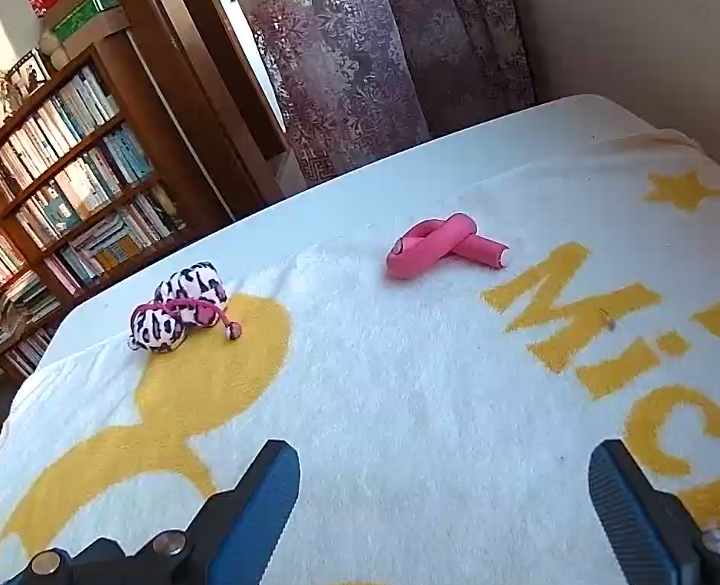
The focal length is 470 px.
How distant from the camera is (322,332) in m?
0.312

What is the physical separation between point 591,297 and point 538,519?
0.420ft

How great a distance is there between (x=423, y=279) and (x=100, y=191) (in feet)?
5.432

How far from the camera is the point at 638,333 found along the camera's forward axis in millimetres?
202

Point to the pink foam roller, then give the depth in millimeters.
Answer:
[445,249], 294 millimeters

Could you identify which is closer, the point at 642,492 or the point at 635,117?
the point at 642,492

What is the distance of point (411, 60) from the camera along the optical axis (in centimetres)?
70.6

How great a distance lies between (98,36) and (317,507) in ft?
5.248

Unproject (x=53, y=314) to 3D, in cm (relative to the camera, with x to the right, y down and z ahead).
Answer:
(-143.2, 7.3, 183.2)

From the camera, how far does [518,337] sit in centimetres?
23.7

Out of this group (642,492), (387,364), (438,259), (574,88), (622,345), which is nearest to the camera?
(642,492)

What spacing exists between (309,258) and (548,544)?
0.297m

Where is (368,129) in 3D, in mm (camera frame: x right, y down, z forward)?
(6, -248, 688)

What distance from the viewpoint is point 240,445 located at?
265 millimetres

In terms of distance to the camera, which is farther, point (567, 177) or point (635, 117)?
point (635, 117)

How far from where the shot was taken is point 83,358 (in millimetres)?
468

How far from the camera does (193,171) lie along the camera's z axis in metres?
1.627

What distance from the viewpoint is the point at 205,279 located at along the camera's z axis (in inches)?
14.47
